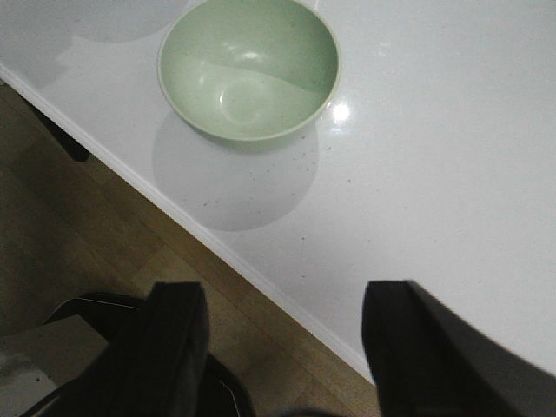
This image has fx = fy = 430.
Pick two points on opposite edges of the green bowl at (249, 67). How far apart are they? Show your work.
Physical size: about 12.7 cm
Edge pixels: (159, 70), (338, 70)
Apparent size = 338 - 159 = 179 px
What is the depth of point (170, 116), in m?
0.364
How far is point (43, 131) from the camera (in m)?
1.272
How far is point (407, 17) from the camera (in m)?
0.407
